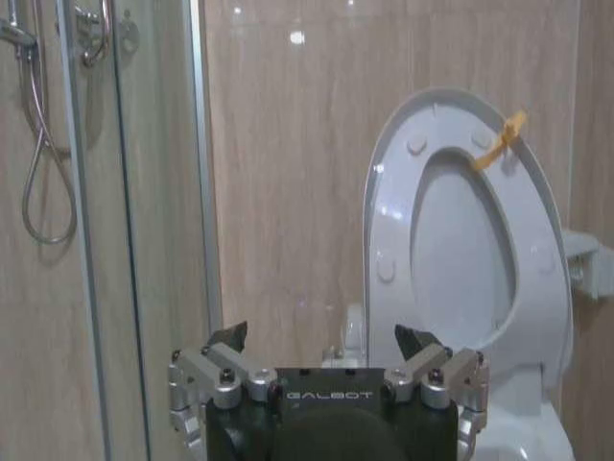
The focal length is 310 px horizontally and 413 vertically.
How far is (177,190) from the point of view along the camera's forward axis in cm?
79.8

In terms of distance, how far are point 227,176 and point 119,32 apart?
398 millimetres

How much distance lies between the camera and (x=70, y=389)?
1.00 m

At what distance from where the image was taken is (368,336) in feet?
1.96

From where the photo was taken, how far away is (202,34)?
0.88 metres

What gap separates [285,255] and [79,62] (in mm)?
596

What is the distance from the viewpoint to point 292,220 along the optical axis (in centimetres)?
93.7

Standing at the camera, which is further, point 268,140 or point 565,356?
point 268,140

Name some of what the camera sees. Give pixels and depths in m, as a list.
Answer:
- lid (460,230): 0.655 m

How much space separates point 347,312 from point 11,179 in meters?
1.07

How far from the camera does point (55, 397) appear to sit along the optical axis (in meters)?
1.00

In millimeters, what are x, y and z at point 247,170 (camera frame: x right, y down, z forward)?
(-195, -147, 926)

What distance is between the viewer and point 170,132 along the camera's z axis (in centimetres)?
76.5

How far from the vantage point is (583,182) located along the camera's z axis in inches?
34.62

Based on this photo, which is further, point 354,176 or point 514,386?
point 354,176

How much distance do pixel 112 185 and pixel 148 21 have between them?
0.32 meters

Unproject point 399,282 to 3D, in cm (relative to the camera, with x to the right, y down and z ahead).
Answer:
(16.3, 6.5, 59.3)

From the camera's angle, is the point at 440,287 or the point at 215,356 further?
the point at 440,287
